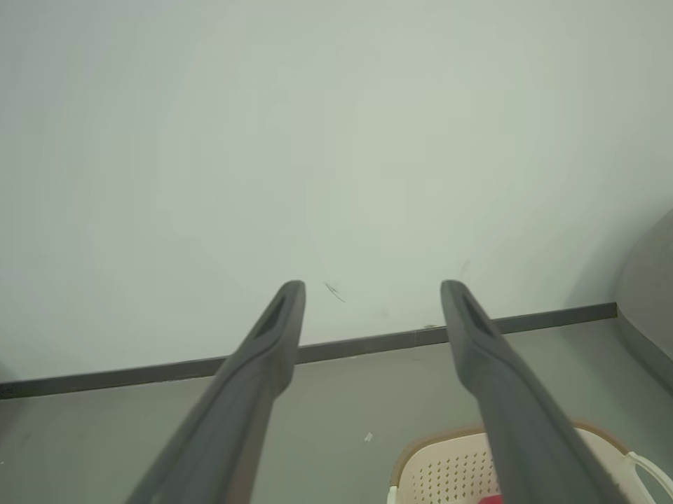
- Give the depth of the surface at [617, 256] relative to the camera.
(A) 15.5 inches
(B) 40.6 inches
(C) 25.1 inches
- C
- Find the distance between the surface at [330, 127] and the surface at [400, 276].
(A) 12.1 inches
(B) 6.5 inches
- A
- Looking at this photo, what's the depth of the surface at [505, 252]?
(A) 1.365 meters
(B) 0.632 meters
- B
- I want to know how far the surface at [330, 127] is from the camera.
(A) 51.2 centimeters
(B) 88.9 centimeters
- A
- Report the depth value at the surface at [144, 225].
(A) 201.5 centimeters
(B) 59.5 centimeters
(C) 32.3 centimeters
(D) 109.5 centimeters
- B
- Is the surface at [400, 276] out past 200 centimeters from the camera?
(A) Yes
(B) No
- B
